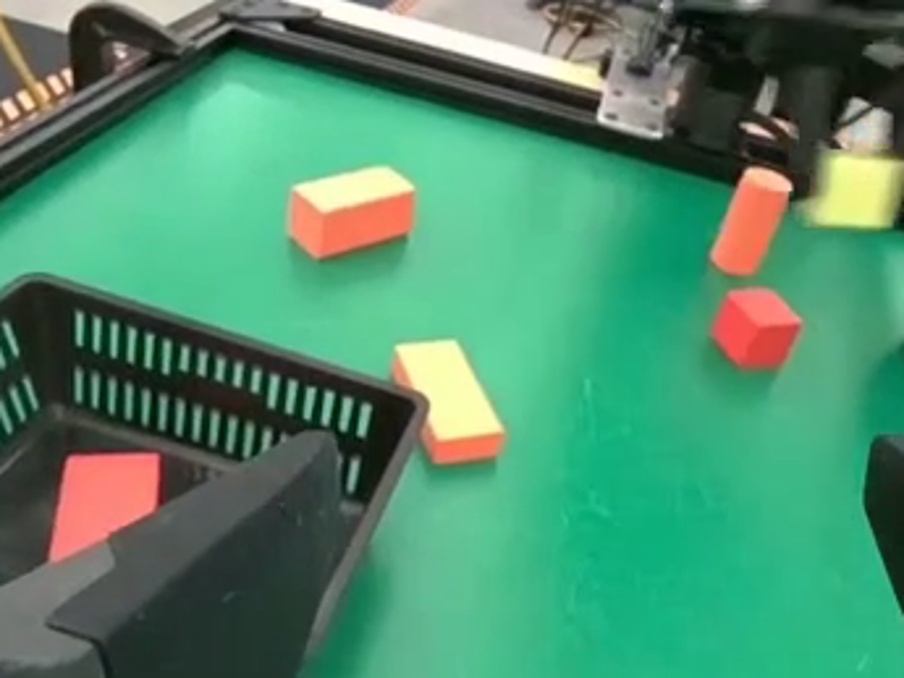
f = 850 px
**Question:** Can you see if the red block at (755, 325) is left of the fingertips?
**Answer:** no

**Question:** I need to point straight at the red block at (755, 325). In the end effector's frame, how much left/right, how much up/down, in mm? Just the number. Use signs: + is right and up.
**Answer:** [106, -87]

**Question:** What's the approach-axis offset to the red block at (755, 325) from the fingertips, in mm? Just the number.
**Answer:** 309

